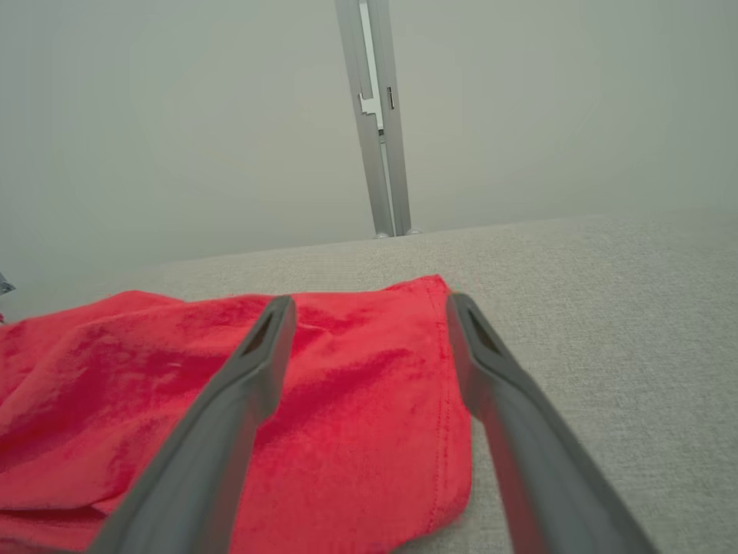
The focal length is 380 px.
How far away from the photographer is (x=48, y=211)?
0.80m

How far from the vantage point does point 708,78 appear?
58.2 centimetres

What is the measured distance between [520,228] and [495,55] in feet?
1.12

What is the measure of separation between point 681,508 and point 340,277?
0.942 feet

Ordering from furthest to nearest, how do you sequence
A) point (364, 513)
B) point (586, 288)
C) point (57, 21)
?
point (57, 21) > point (586, 288) > point (364, 513)

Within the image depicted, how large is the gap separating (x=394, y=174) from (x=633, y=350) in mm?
534

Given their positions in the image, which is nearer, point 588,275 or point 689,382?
point 689,382

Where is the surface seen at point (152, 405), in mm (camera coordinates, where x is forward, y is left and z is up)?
(213, 124, -74)

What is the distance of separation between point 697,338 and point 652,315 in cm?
3.0

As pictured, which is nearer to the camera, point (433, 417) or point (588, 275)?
point (433, 417)

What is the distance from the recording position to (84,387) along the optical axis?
204 millimetres

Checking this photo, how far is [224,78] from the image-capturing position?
2.097 feet

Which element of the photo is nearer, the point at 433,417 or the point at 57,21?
the point at 433,417

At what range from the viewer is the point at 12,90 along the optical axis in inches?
26.24

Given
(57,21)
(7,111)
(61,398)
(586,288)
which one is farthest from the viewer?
(7,111)

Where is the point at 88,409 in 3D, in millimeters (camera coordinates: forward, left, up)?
(206, 159, -75)

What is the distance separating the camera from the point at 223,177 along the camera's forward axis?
73.1 centimetres

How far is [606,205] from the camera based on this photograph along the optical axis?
0.70m

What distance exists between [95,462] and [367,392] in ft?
0.50

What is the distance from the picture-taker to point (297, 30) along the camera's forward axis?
0.59 metres

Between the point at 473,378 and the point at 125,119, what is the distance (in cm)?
83.0

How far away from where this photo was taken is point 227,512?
6.4cm

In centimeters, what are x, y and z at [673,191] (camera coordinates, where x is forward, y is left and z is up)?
(67.5, -53.9, 15.2)
